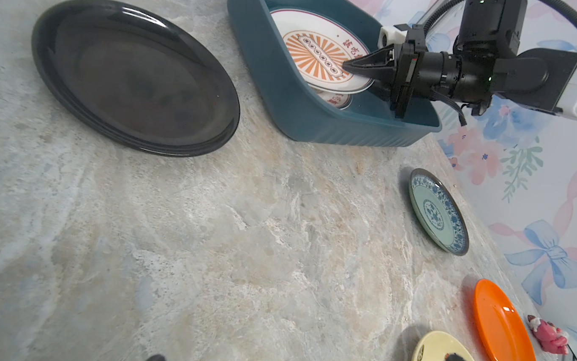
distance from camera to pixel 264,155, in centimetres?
I'd estimate 30.6 cm.
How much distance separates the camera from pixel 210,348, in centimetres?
Approximately 18.4 cm.
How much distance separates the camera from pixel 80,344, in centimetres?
Roughly 15.3 cm.
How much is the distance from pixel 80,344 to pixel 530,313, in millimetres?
Straight line: 704 mm.
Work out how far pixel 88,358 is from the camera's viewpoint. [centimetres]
Approximately 15.2 cm.
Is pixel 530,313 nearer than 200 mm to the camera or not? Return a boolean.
False
